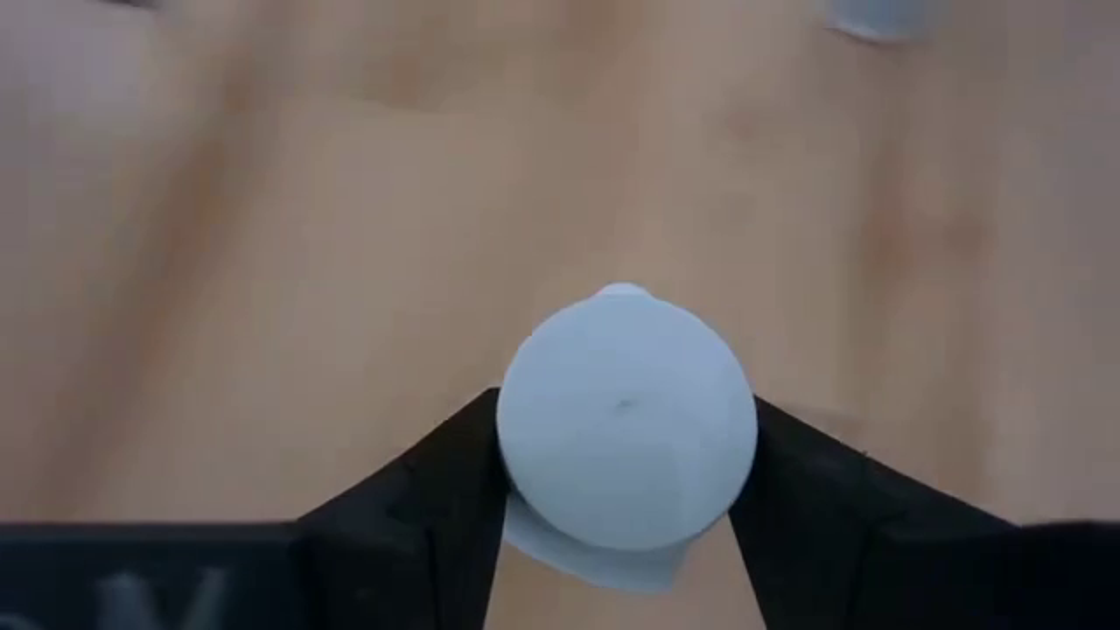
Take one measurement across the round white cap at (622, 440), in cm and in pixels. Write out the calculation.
True size ≈ 3.7 cm
Edge pixels: (505, 382), (735, 497)
Size in the image = √((735 - 505)² + (497 - 382)²) = 257 px
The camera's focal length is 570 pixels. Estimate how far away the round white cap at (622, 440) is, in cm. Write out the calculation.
Distance from the camera = focal length × true size / size in the image = 570 × 3.7 / 257 = 8.2 cm
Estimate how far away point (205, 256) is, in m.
0.21
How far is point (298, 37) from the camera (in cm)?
24.5
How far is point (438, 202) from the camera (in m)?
0.23
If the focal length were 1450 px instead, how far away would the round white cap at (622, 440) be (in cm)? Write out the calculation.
Distance from the camera = focal length × true size / size in the image = 1450 × 3.7 / 257 = 20.9 cm
